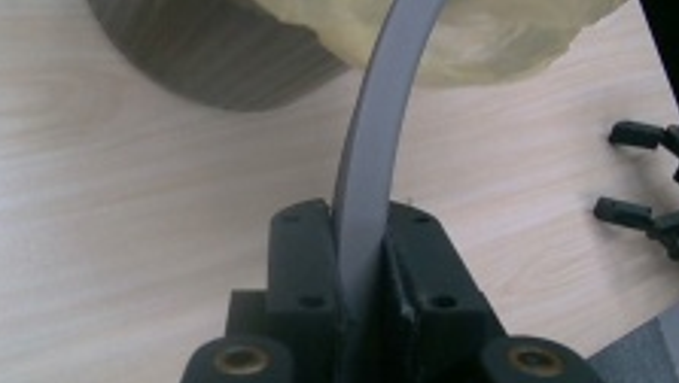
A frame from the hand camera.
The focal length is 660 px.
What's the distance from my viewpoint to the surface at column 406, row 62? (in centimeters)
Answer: 10.5cm
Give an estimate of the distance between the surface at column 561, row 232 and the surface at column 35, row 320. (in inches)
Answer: 15.7in
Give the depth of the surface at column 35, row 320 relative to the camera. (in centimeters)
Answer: 28.9cm
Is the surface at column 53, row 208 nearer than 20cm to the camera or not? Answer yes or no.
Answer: no
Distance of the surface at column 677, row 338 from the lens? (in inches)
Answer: 71.0in
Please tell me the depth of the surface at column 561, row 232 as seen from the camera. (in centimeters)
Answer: 53.4cm
